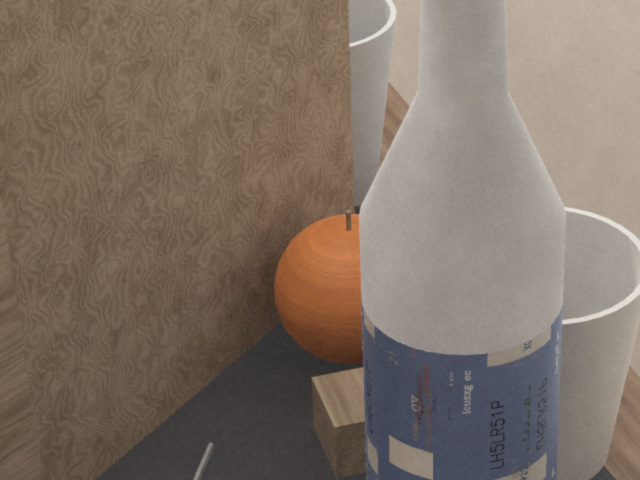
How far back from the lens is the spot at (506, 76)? Roughly 27.5 inches.
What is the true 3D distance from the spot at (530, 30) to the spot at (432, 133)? Roughly 37.2 inches.
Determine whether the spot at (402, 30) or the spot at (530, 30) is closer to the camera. The spot at (530, 30).
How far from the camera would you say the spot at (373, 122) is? Roughly 41.9 inches.
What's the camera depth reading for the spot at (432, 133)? Roughly 27.5 inches.
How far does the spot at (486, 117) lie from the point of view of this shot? Roughly 27.4 inches.
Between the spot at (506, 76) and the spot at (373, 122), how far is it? Roughly 14.5 inches.
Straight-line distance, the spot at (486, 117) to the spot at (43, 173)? Roughly 8.1 inches.
